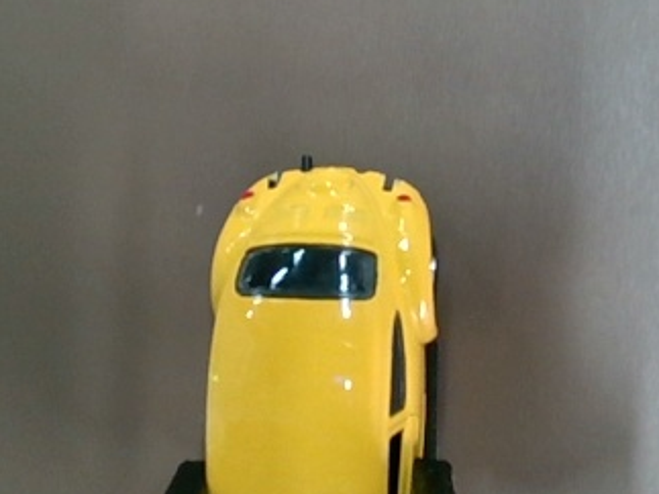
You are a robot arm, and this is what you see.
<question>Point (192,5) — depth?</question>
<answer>17.8 centimetres.</answer>
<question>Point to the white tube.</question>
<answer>White tube not visible.</answer>
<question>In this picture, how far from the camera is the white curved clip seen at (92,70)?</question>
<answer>Can't see any white curved clip.</answer>
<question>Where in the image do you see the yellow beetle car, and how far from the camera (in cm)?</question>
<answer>(313,421), 14.3 centimetres</answer>
